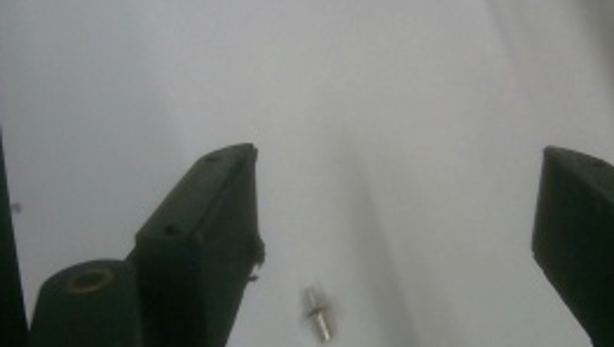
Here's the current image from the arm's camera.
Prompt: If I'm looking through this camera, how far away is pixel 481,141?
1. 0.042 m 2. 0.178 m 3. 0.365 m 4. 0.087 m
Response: 2.

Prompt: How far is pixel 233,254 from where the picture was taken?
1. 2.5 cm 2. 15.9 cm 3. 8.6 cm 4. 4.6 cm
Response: 3.

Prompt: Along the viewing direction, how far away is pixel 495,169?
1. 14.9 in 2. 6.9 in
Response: 2.

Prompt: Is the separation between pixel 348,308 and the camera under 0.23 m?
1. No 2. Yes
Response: 2.

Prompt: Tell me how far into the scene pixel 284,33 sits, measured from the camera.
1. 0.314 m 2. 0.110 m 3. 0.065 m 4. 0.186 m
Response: 4.

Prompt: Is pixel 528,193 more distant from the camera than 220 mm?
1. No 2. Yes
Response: 1.

